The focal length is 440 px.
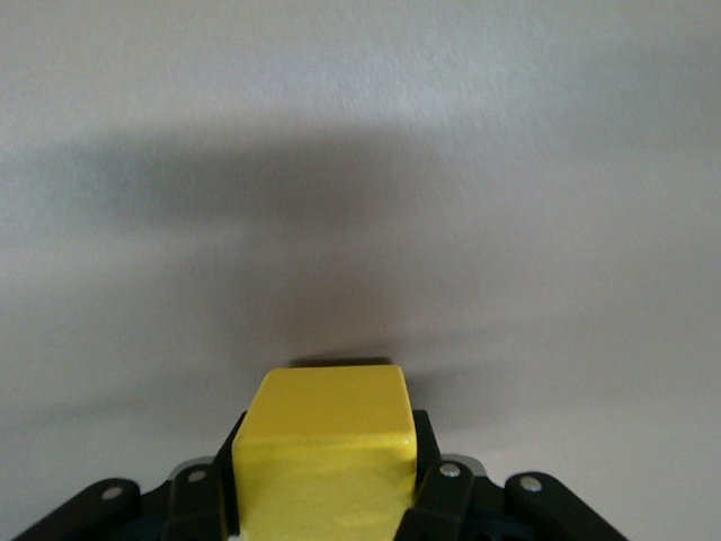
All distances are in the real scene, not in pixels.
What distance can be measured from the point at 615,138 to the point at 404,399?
111mm

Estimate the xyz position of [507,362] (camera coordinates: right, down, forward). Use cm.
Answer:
(5.5, 3.5, 16.7)

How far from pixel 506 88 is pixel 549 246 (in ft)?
0.18

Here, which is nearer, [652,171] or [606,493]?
[652,171]

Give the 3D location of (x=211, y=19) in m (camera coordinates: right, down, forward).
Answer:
(-0.046, -0.077, 0.132)

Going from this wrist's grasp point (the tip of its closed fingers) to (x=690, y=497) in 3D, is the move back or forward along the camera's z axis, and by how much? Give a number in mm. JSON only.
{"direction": "forward", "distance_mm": 24}

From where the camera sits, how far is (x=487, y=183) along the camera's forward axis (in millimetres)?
148

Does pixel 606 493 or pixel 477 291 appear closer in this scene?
pixel 477 291

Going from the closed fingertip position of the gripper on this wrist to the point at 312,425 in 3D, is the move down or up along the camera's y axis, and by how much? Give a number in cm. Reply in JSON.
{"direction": "up", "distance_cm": 1.8}

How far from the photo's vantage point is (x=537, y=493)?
4.01 inches

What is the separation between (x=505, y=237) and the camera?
0.503ft

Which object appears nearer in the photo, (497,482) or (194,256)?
(194,256)

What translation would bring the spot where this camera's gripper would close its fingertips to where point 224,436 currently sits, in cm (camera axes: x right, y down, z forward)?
(-4.4, 0.6, 0.9)

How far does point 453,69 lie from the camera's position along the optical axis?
13.7 cm

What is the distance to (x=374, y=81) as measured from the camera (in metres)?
0.14

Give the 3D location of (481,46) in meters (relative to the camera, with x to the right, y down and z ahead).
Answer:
(0.037, -0.071, 0.136)

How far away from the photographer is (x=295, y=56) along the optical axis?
0.14 m

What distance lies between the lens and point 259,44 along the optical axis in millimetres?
134

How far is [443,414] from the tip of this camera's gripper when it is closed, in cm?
4.4

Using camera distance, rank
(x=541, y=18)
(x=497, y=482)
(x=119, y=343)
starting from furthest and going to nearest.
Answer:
(x=497, y=482), (x=119, y=343), (x=541, y=18)

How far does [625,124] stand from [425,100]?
0.07 meters

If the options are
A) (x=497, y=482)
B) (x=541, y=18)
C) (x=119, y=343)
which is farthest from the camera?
(x=497, y=482)

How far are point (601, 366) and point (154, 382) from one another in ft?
0.57

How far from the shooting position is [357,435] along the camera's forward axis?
0.11 meters

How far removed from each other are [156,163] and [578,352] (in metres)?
0.17

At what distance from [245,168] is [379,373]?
0.08 m

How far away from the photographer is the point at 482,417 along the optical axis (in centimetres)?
17.4
